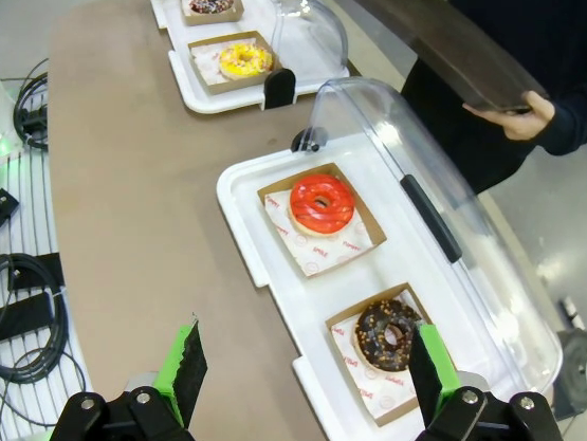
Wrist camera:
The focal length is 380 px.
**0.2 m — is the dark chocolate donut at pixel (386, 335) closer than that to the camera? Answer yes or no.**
no

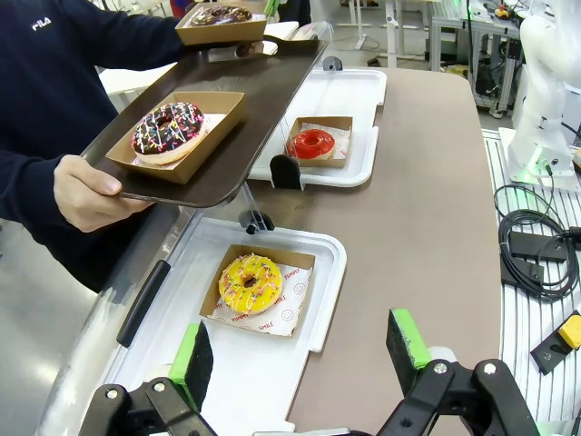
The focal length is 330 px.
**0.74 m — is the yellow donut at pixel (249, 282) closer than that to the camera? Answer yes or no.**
yes

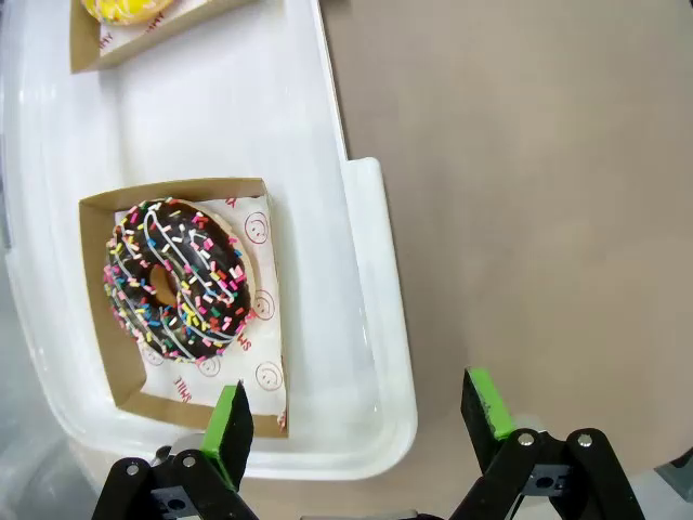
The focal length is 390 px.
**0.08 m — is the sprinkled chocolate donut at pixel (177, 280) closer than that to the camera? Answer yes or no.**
no

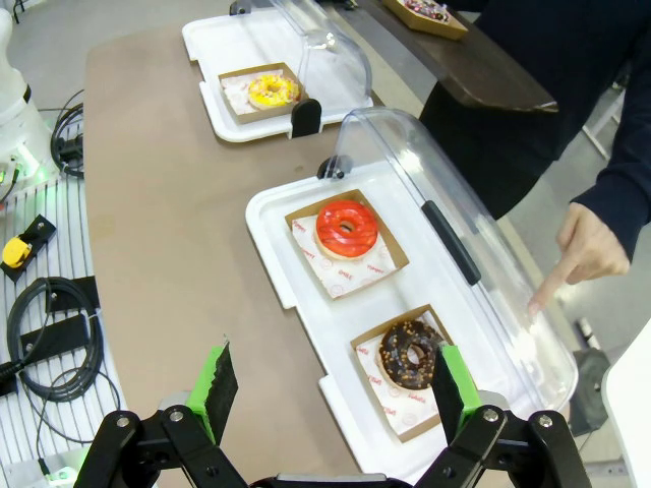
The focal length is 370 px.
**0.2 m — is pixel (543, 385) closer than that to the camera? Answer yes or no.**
no

